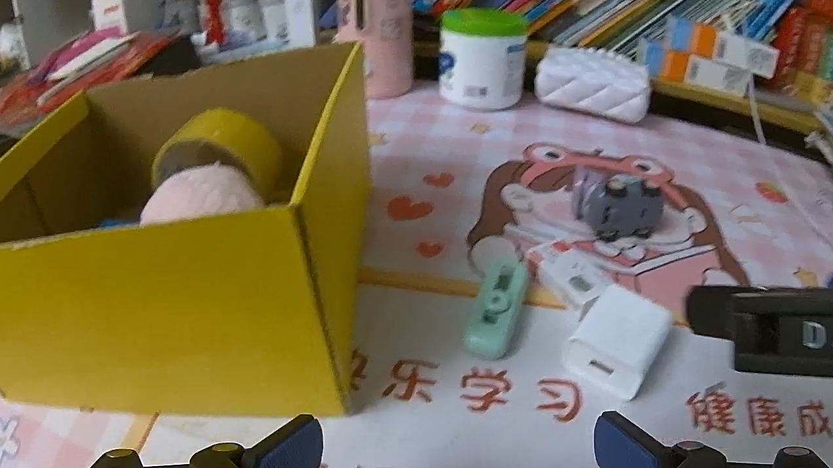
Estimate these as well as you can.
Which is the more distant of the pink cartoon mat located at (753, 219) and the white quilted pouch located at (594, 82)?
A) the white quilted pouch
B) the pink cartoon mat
A
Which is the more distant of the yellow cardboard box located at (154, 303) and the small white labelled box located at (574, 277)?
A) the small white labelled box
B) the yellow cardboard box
A
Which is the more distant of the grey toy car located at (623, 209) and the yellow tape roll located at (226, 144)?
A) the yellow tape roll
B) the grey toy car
B
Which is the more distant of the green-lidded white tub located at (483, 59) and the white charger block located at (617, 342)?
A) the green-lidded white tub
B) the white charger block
A
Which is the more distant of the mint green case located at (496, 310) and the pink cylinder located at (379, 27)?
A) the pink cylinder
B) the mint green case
A
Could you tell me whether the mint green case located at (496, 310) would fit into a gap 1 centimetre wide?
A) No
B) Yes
A
